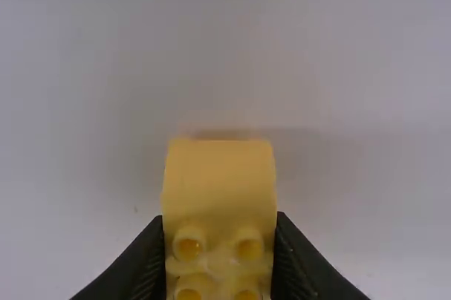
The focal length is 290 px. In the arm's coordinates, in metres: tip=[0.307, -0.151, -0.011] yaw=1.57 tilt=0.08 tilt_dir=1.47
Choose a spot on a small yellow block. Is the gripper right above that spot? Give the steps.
Small yellow block: pixel (219, 178)
Where the gripper would land: (221, 229)
Offset right in the picture ≈ 0.000 m
Offset up in the picture ≈ 0.022 m
Picture right, in the arm's axes = (cos(yaw), sin(yaw)) = (cos(1.57), sin(1.57)) = (0.001, 1.000)
Picture up, in the arm's axes = (-sin(yaw), cos(yaw)) = (-1.000, 0.001)
Move = offset right × picture right + offset up × picture up = 0.000 × (0.001, 1.000) + 0.022 × (-1.000, 0.001) = (-0.022, 0.000) m
Target = tip + move = (0.307, -0.151) + (-0.022, 0.000) = (0.285, -0.151) m
Distance to move = √((-0.022)² + 0.000²) = 0.022 m
Lined up (within 0.02 m)? 0.022 ≥ 0.02, so no
